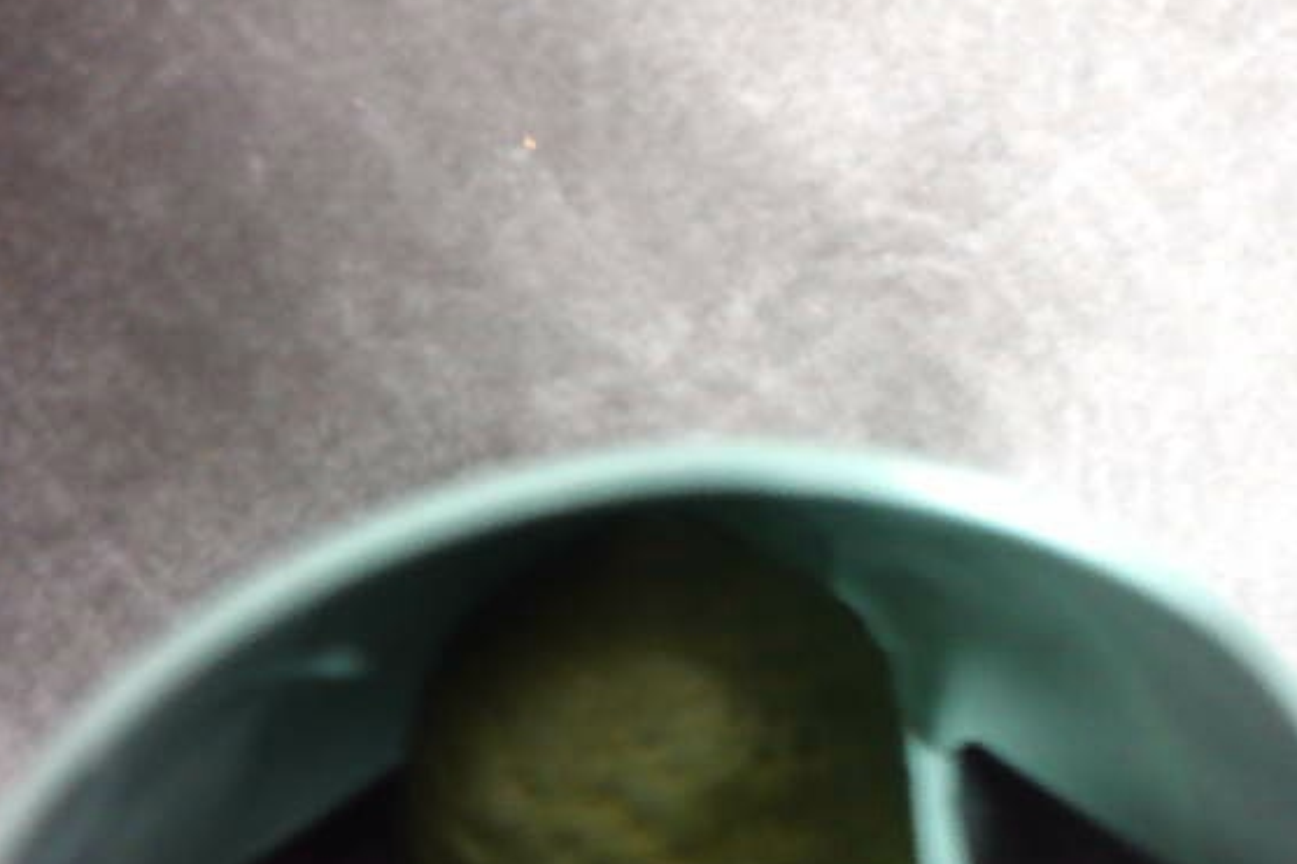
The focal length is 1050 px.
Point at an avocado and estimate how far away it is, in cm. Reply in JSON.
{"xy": [662, 827], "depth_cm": 8.4}
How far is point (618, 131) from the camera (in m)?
0.121
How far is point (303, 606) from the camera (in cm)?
12.5
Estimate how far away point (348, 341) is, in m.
0.121
